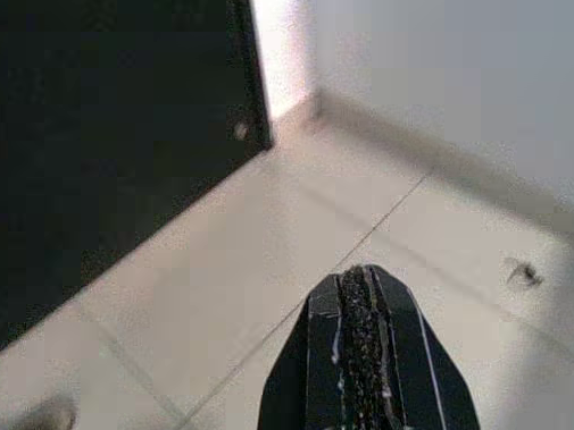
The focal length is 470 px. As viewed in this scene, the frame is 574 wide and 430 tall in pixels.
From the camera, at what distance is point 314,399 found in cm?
6.8

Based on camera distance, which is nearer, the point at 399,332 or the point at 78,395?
the point at 399,332

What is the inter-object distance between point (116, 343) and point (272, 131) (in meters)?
0.653

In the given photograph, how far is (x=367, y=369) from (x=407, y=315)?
0.015 metres

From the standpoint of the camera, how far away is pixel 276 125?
1266mm

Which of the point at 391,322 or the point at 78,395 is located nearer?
the point at 391,322

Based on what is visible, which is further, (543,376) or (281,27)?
(281,27)

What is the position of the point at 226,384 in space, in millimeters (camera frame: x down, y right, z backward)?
(327, -116, -886)

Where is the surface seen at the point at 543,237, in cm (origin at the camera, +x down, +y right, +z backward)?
(5.1, 57.5, -101.3)

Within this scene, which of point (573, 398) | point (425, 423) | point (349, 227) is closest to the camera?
point (425, 423)

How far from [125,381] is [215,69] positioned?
67.1cm

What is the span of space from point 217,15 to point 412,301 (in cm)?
97.7

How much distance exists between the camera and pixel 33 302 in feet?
3.154

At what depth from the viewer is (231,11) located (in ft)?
3.188

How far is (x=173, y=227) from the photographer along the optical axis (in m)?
1.139

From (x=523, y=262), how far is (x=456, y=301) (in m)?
0.181

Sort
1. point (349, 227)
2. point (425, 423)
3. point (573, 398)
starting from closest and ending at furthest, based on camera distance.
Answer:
point (425, 423) < point (573, 398) < point (349, 227)

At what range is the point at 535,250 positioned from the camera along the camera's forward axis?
995 millimetres

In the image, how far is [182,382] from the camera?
35.29 inches

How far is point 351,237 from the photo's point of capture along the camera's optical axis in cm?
106.8

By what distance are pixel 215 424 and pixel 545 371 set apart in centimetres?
62.9

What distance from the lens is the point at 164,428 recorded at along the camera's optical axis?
0.861m

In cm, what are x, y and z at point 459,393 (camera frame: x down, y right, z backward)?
(2.8, 2.7, -7.0)
